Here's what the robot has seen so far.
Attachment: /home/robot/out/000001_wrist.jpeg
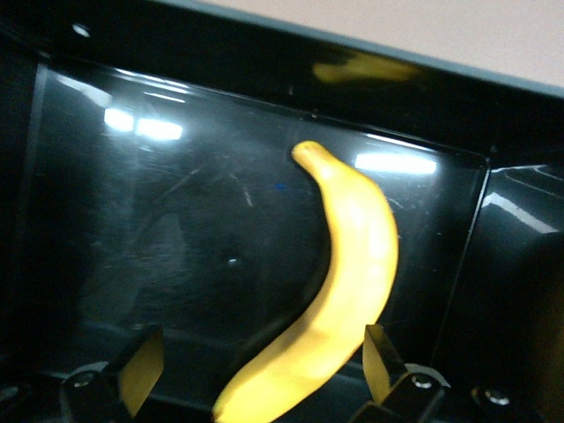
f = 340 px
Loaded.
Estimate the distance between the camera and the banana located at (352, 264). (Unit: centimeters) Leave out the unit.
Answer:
19.1
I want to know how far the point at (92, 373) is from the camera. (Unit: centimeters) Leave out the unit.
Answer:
10.9
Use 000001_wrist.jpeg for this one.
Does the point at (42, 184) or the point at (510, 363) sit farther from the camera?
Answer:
point at (42, 184)
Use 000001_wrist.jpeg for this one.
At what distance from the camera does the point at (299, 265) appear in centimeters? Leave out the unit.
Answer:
23.0
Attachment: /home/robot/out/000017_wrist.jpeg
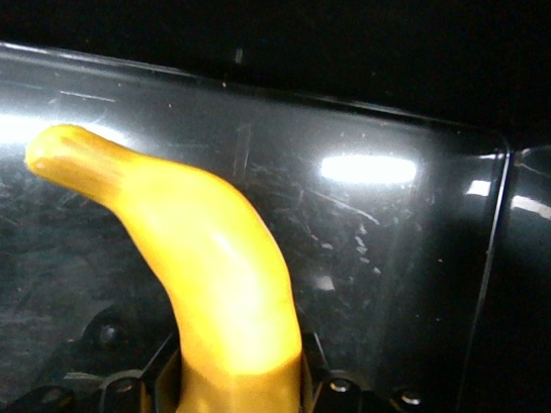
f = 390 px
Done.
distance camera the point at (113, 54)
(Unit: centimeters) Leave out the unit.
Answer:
14.8
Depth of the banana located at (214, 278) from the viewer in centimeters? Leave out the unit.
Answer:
10.9
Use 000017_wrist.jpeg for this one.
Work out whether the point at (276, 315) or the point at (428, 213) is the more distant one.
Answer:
point at (428, 213)
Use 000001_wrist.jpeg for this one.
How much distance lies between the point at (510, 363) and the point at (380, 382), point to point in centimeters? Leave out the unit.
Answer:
11.0
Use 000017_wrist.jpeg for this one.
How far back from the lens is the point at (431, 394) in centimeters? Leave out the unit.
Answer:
16.8
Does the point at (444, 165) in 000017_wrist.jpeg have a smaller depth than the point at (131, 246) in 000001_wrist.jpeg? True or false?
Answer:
True
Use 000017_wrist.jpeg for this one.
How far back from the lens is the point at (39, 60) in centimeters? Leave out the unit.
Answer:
15.0
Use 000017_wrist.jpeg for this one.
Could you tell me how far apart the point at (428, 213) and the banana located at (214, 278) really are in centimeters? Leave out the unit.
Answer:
10.0
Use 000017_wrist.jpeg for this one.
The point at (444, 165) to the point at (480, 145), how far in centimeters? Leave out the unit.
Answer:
1.8
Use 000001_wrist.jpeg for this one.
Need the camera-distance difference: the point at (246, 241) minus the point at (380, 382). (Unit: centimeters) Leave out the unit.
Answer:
10.4
